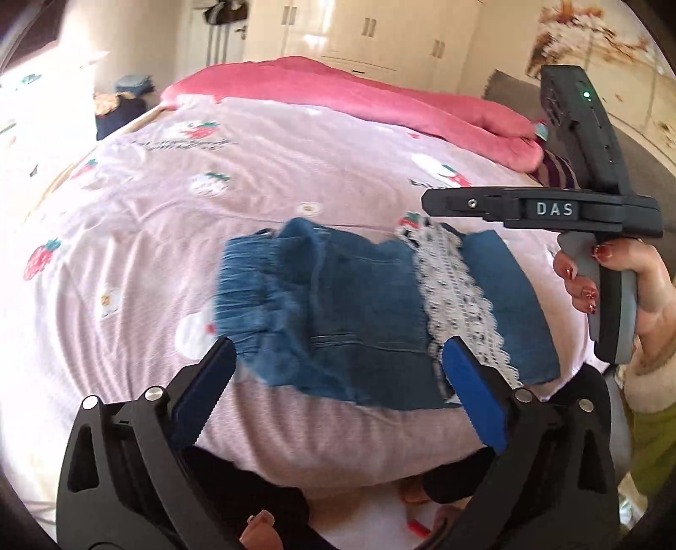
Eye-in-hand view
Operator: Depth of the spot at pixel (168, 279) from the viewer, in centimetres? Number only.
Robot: 20.5
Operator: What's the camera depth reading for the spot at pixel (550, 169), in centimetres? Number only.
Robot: 89.3
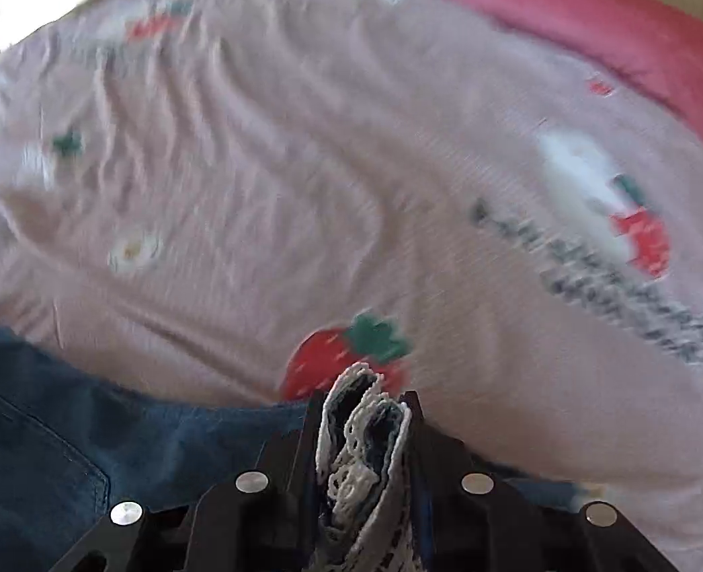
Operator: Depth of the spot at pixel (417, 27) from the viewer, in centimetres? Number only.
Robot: 42.5
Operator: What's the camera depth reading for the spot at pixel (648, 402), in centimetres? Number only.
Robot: 20.7
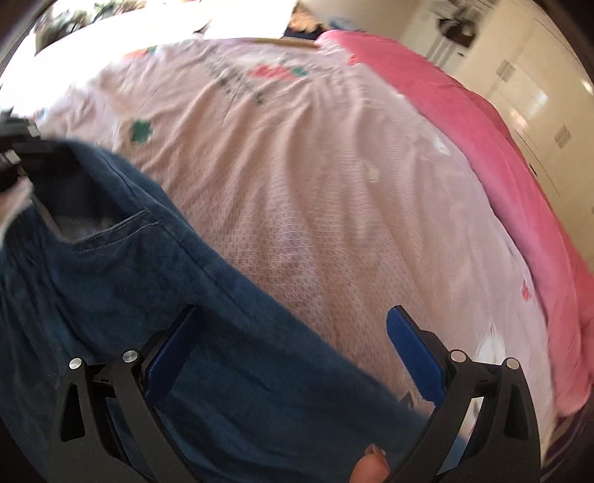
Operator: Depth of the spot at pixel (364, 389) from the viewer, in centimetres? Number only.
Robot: 11.0
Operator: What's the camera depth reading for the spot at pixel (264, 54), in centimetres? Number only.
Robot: 35.1
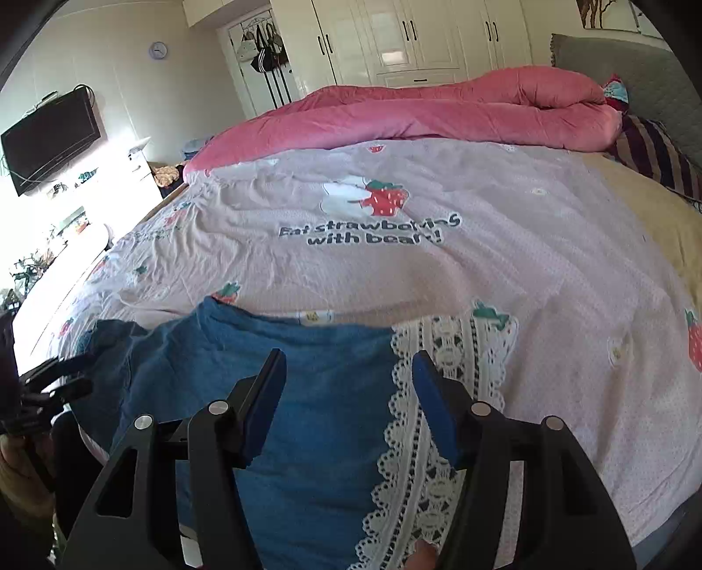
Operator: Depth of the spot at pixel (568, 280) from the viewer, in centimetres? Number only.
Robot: 19.7
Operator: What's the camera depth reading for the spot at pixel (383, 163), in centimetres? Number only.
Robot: 48.2
